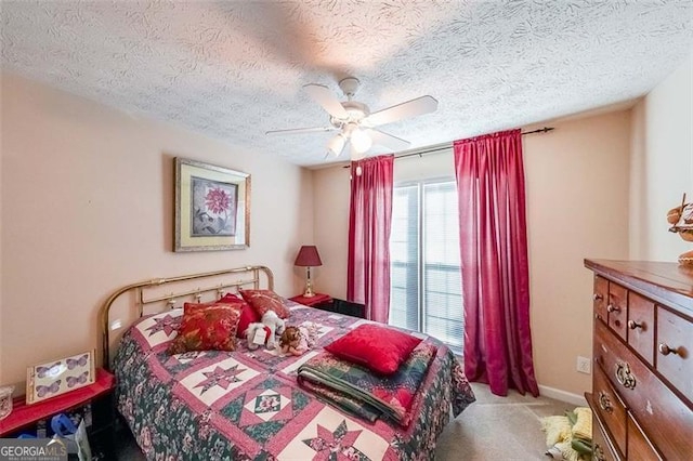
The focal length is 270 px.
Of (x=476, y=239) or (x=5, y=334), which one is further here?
(x=476, y=239)

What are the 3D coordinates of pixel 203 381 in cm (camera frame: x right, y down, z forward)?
(-82, 87, 155)

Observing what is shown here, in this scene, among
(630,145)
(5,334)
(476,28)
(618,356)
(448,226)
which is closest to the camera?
(618,356)

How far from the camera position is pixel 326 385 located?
142 centimetres

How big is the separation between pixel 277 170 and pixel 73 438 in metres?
2.82

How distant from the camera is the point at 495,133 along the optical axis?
2.61 meters

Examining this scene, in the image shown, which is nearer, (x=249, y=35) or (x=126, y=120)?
(x=249, y=35)

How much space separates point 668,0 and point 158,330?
3367 mm

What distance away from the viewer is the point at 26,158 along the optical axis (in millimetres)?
1720

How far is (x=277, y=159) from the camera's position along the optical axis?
3453mm

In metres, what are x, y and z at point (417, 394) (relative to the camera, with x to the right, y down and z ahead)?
(0.39, 0.90, 1.47)

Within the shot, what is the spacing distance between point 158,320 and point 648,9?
11.1 ft

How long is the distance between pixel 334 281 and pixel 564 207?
105 inches

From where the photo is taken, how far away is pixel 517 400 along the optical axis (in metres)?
2.38

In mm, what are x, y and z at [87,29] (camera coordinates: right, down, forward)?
(-1232, -954, 1283)

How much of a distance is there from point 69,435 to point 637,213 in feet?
13.2

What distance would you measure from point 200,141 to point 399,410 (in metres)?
2.78

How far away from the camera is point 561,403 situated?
7.67 ft

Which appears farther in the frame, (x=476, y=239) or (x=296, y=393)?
(x=476, y=239)

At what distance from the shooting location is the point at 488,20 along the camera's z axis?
48.2 inches

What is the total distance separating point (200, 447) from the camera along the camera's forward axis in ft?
3.99

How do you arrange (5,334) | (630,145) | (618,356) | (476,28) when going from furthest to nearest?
(630,145) → (5,334) → (476,28) → (618,356)

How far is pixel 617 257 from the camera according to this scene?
2.17 m
